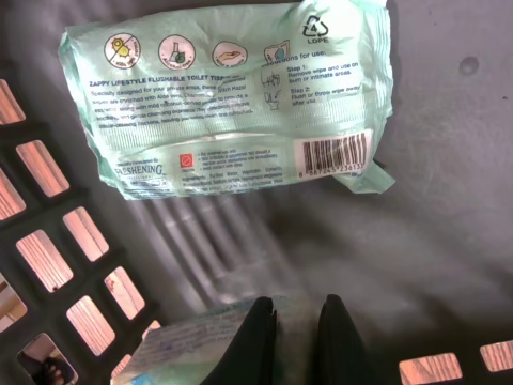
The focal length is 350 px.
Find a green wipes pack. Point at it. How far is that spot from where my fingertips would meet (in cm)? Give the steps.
Where the fingertips would meet: pixel (278, 316), depth ≈ 9.5 cm
Green wipes pack: pixel (231, 95), depth ≈ 13.0 cm
Ahead = object depth − fingertip depth = 13.0 − 9.5 = 3.5 cm
Right of the fingertips ≈ -1.8 cm
Down from the fingertips ≈ -7.0 cm
Distance = √(ahead² + right² + down²) = √(3.5² + (-1.8)² + (-7.0)²) = 8.0 cm
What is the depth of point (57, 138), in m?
0.165
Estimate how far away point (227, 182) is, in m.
0.139
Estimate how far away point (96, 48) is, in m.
0.124
